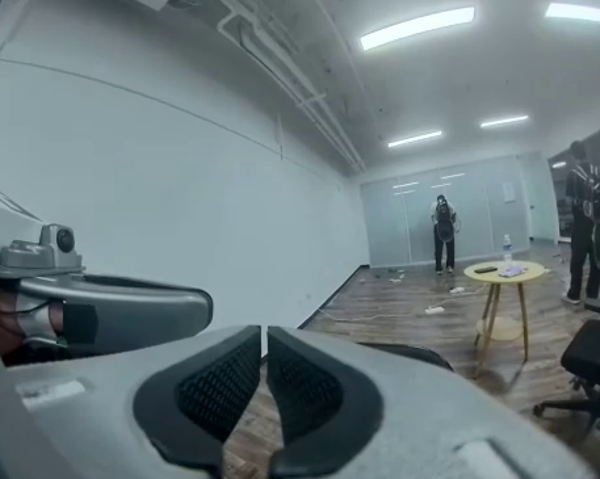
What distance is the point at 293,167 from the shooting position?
2.40 m

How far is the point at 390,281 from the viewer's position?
374.3 centimetres

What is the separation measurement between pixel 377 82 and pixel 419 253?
3.89 meters

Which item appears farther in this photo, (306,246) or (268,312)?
(306,246)

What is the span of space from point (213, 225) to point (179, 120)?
2.549 feet

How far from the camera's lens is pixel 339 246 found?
144.13 inches

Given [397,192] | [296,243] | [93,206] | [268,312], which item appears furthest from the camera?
[397,192]

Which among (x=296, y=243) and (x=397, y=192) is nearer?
(x=296, y=243)

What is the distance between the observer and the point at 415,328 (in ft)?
6.26

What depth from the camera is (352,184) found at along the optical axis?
201.83 inches

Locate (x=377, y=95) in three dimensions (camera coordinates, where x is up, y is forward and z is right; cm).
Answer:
(270.3, 320.4, 158.3)

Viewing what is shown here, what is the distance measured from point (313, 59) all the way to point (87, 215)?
3094 mm

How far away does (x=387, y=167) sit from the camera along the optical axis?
484.4 cm

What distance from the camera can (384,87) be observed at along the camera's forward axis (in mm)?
2977

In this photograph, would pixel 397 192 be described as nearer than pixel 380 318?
No

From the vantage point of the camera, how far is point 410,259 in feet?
15.78

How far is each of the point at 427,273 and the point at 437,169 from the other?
251.7 cm

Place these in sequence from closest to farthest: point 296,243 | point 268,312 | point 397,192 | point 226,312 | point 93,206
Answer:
point 93,206 < point 226,312 < point 268,312 < point 296,243 < point 397,192

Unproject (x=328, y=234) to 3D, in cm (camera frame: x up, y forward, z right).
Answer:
(8.3, 322.8, 47.0)

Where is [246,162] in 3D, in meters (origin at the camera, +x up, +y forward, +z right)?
(0.693, 1.627, -0.466)

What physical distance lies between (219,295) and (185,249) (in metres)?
0.41

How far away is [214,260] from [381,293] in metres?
2.82

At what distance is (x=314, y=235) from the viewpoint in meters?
2.74
